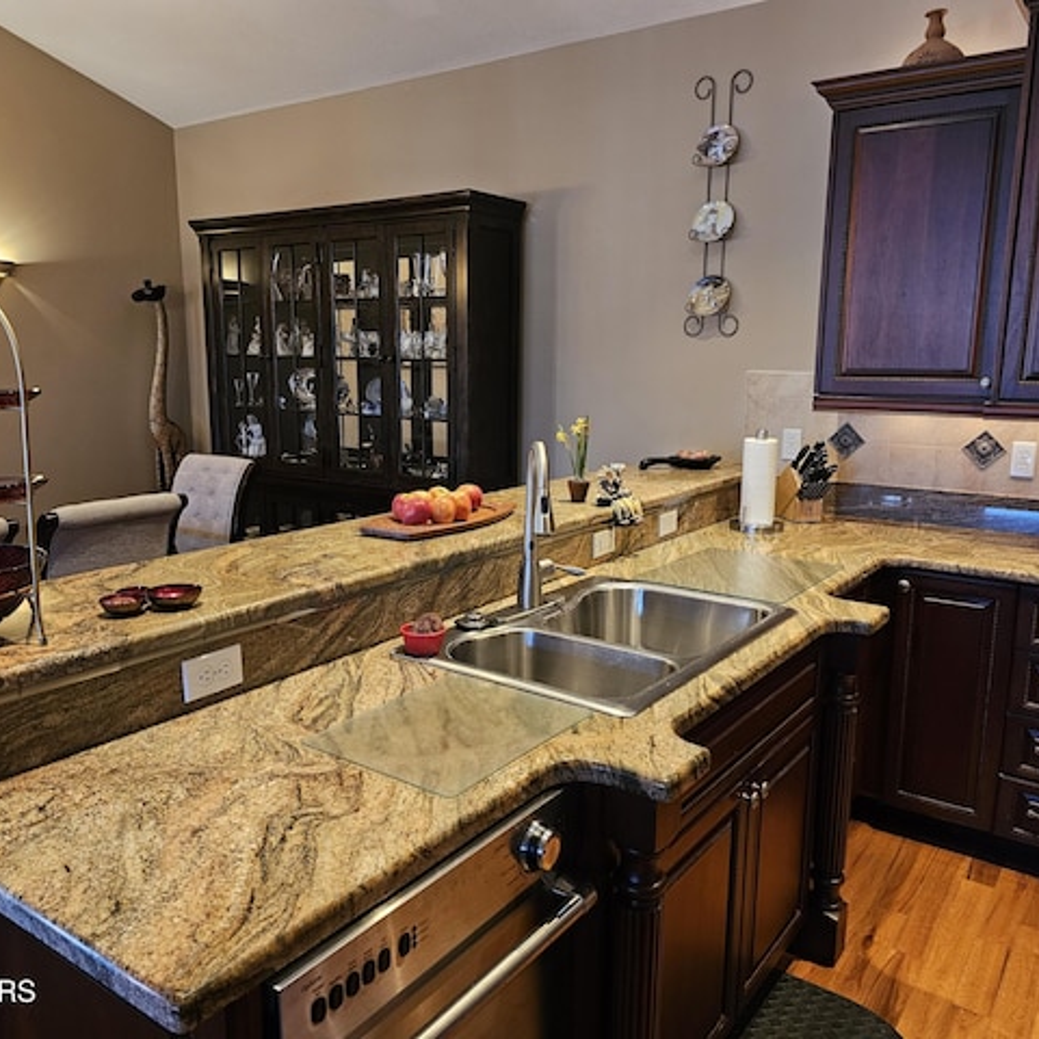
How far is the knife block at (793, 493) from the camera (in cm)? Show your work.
Opposite edges: (787, 464), (787, 521)
Real span ≈ 20.2 cm
Span in the image = 521 - 464 = 57 px
Focal length ≈ 920 px
Distance from the camera = focal length × real span / span in the image = 920 × 20.2 / 57 = 326.0 cm
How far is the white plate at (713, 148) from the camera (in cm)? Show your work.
Opposite edges: (695, 146), (740, 145)
Real span ≈ 17.0 cm
Span in the image = √((740 - 695)² + (146 - 145)²) = 45 px
Distance from the camera = focal length × real span / span in the image = 920 × 17.0 / 45 = 347.6 cm
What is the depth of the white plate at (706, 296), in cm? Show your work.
Opposite edges: (687, 297), (731, 296)
Real span ≈ 17.2 cm
Span in the image = √((731 - 687)² + (297 - 296)²) = 44 px
Distance from the camera = focal length × real span / span in the image = 920 × 17.2 / 44 = 359.6 cm
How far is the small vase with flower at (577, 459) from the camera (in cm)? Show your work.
Opposite edges: (578, 417), (576, 503)
Real span ≈ 26.3 cm
Span in the image = √((578 - 576)² + (503 - 417)²) = 86 px
Distance from the camera = focal length × real span / span in the image = 920 × 26.3 / 86 = 281.3 cm
